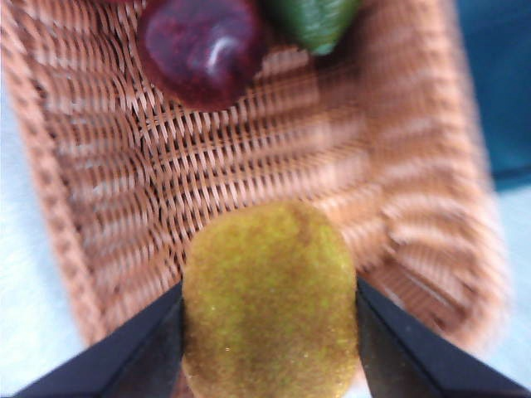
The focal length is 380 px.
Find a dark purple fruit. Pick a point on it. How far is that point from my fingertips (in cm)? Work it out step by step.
Where the fingertips would meet: pixel (274, 289), depth ~ 12.3 cm
Dark purple fruit: pixel (203, 50), depth ~ 16.8 cm
Ahead = object depth - fingertip depth = 16.8 - 12.3 = 4.5 cm
Right of the fingertips ~ -3.1 cm
Down from the fingertips ~ -9.6 cm
Distance = sqrt(ahead**2 + right**2 + down**2) = sqrt(4.5**2 + (-3.1)**2 + (-9.6)**2) = 11.0 cm
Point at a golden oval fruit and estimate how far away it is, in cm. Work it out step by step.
Position in the image: (270, 299)
Edges: (183, 299), (355, 299)
Apparent span = 355 - 183 = 172 px
Physical span ~ 4.8 cm
Distance = focal length * physical span / apparent span = 380 * 4.8 / 172 = 10.6 cm
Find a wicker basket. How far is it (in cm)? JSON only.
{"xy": [250, 166], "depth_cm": 22.9}
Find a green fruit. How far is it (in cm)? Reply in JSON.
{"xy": [315, 20], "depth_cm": 18.0}
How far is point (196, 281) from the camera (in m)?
0.105
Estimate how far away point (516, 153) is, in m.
0.227
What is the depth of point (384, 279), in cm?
21.8
